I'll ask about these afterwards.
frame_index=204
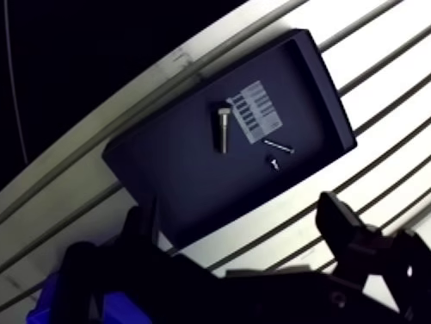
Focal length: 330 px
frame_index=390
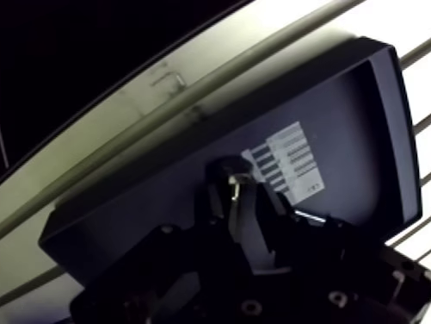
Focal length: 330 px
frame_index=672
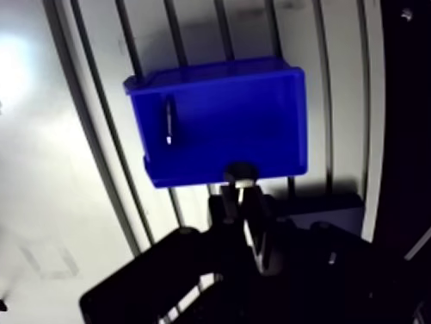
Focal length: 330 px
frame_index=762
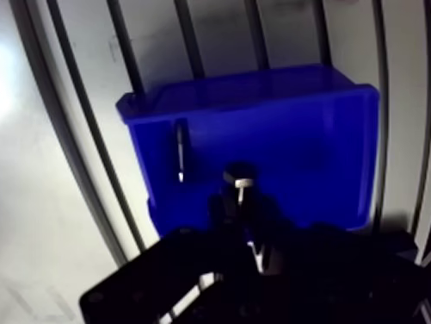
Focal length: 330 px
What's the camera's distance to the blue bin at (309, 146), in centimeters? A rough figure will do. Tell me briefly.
Approximately 27 centimeters.
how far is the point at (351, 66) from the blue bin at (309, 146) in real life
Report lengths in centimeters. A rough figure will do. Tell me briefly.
Approximately 8 centimeters.
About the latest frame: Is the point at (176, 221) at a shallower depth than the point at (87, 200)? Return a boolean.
true
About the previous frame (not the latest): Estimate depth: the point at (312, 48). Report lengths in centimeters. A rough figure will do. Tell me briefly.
It's about 32 centimeters away.
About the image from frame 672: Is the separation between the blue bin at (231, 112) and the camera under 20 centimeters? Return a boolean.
false
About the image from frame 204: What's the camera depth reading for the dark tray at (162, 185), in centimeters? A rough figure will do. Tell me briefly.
About 32 centimeters.
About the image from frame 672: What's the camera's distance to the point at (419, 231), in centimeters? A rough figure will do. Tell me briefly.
Close to 168 centimeters.
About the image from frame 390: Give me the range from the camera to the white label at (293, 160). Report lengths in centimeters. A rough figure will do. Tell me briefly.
Approximately 18 centimeters.
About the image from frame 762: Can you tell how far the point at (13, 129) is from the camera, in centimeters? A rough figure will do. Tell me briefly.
Maybe 26 centimeters.
